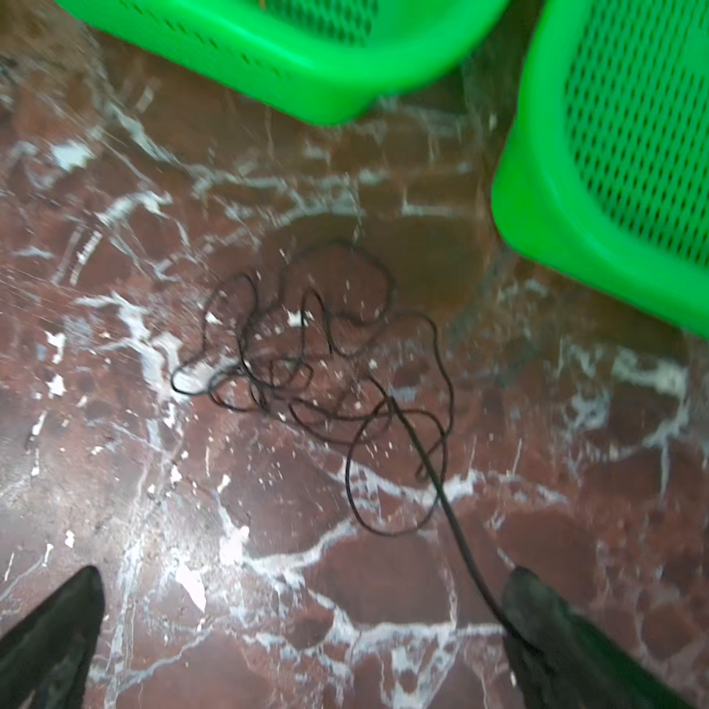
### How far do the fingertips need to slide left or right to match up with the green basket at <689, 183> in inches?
right by 9.6

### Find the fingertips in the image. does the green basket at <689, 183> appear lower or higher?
higher

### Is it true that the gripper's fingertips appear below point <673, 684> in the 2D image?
no

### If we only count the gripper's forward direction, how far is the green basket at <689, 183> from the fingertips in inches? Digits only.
7.9

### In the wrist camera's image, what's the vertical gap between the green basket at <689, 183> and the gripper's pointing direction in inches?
up by 2.6

